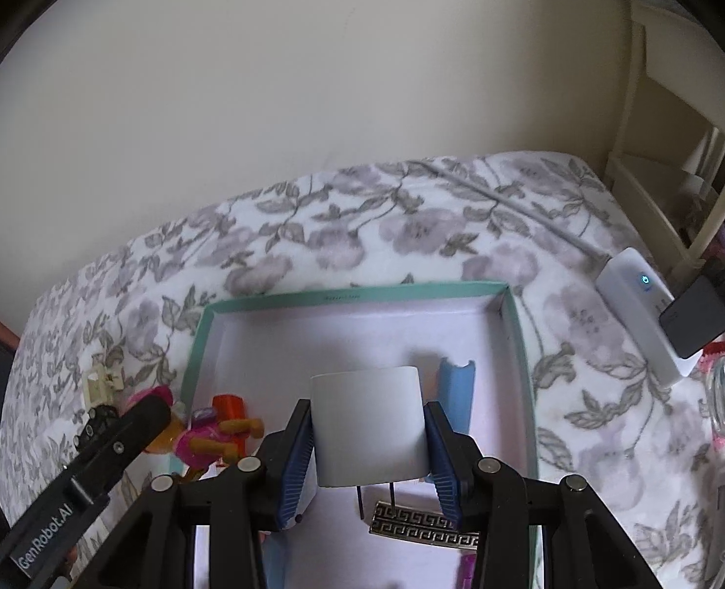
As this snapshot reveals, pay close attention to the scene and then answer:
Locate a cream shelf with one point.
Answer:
[691,71]

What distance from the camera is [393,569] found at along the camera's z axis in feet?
0.395

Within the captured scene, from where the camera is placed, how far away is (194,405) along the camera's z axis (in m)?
0.190

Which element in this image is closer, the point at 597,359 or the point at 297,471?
the point at 297,471

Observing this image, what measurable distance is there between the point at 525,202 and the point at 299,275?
23.2 cm

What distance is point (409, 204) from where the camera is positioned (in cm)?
28.7

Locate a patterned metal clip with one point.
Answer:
(422,527)

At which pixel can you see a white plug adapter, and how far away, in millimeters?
[368,424], 97 millimeters

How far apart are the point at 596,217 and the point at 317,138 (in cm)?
33.0

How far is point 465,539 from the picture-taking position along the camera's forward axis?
4.49 inches

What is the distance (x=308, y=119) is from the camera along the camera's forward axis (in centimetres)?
31.4

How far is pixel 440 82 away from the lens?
279 mm

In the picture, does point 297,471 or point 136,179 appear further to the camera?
point 136,179

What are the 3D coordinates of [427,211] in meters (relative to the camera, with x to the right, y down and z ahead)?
(0.061, -0.081, 0.278)

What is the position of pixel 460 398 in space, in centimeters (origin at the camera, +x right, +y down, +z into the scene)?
(4.9, 5.1, 13.8)

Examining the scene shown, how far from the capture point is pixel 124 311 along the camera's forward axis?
0.292 m

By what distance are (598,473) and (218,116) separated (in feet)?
1.643

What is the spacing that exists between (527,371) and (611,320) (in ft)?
0.375

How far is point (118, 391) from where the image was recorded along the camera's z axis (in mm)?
234

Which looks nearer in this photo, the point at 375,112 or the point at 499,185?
the point at 499,185

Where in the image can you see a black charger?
[698, 316]
